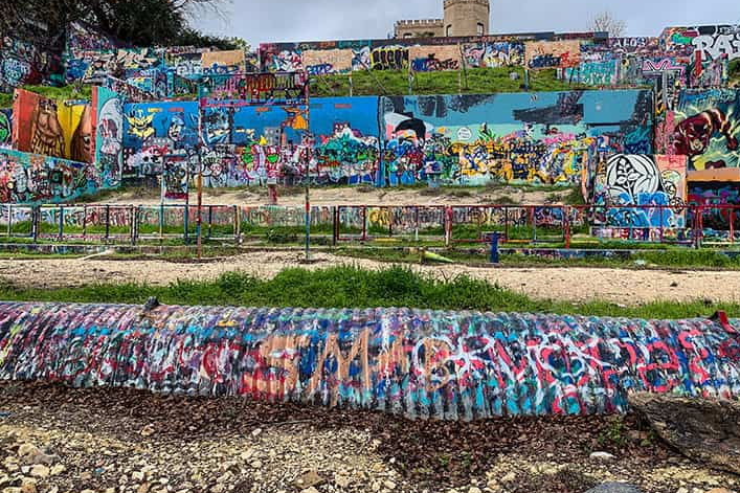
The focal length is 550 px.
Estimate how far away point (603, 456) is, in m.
2.727
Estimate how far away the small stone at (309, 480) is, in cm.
252.0
